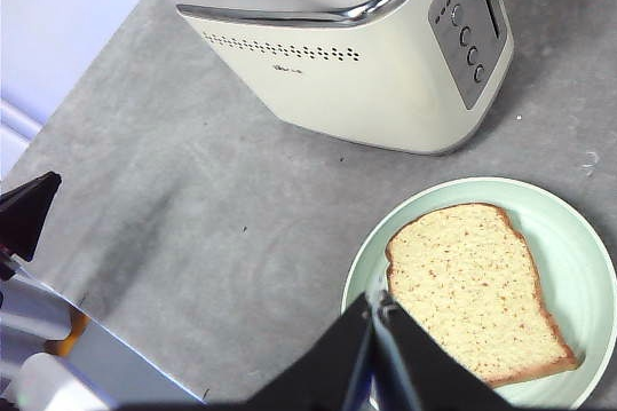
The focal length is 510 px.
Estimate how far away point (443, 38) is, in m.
0.368
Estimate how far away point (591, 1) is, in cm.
49.3
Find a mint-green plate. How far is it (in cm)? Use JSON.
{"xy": [568, 252], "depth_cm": 38.2}
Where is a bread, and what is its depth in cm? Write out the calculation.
Pixel: (461, 273)
Edges: (433, 210), (507, 383)
Size in the image = √((507 − 433)² + (383 − 210)²) = 188 px
Actual size ≈ 14.6 cm
Depth = focal length × actual size ÷ size in the image = 510 × 14.6 ÷ 188 = 39.6 cm
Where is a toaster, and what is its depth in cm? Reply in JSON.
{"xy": [370, 38], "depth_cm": 34.3}
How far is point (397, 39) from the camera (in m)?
0.345
